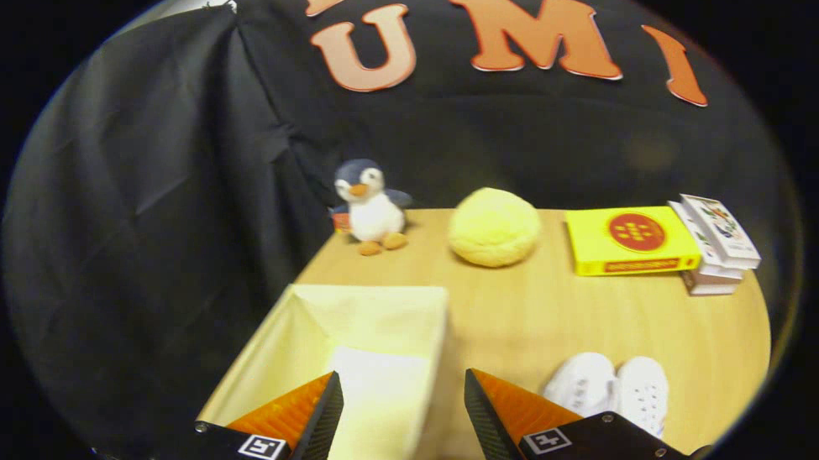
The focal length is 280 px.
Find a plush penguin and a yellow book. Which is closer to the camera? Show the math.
Plush penguin: at (375, 203), depth: about 55.8 cm
Yellow book: at (629, 241), depth: about 36.6 cm
Depths: 36.6 < 55.8
Answer: yellow book
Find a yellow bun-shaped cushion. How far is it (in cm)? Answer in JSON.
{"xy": [495, 226], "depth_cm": 42.4}
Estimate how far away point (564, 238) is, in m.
0.492
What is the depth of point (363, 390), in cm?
34.6
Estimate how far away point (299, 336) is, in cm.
33.3
